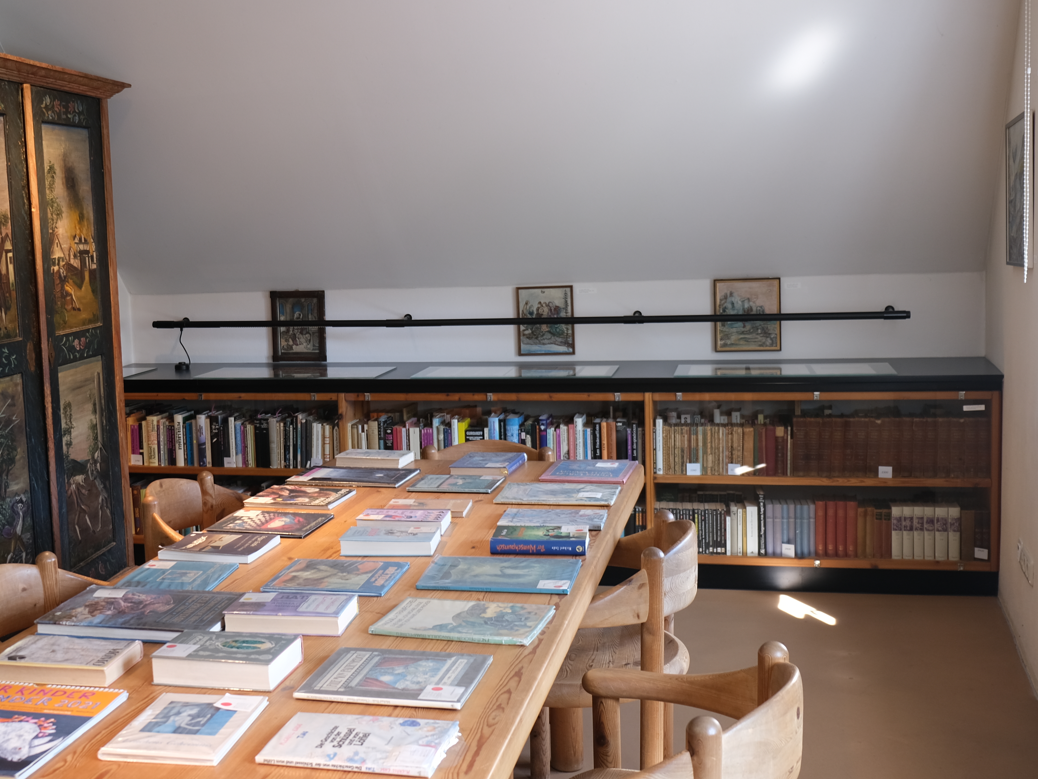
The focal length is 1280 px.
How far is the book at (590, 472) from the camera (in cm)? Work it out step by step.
Edges: (548, 467), (641, 469)
Real size ~ 27.8 cm
Size in the image = sqrt((641 - 548)**2 + (469 - 467)**2) = 93 px
Distance = focal length * real size / size in the image = 1280 * 27.8 / 93 = 382.6 cm
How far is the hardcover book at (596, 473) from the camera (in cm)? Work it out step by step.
Edges: (546, 469), (642, 468)
Real size ~ 28.8 cm
Size in the image = sqrt((642 - 546)**2 + (469 - 468)**2) = 96 px
Distance = focal length * real size / size in the image = 1280 * 28.8 / 96 = 384.0 cm
